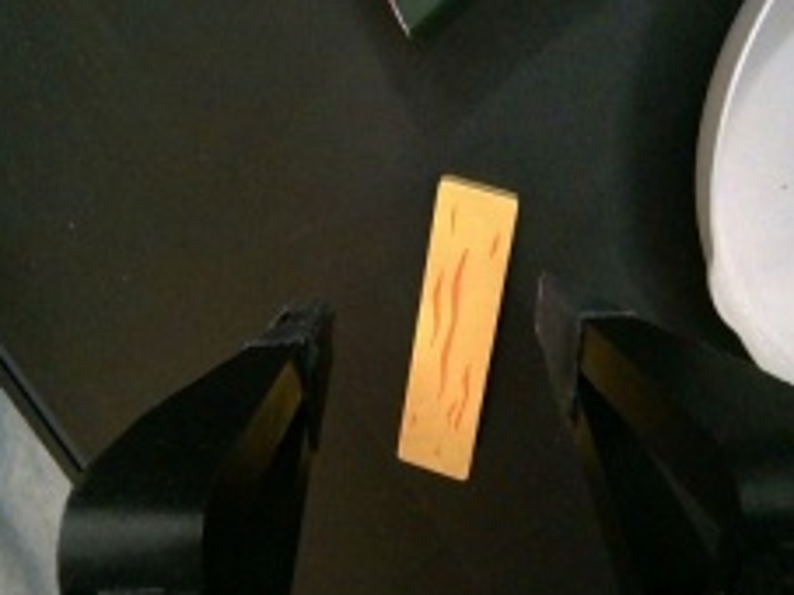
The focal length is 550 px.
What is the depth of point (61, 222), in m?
0.205
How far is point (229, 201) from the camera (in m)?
0.194
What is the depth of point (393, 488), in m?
0.204
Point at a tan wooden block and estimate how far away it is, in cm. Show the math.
Position in the image: (473, 229)
Opposite edges: (418, 321), (493, 335)
Size in the image = sqrt((493 - 418)**2 + (335 - 321)**2) = 76 px
Physical size ~ 2.5 cm
Distance from the camera = focal length * physical size / size in the image = 550 * 2.5 / 76 = 18.1 cm
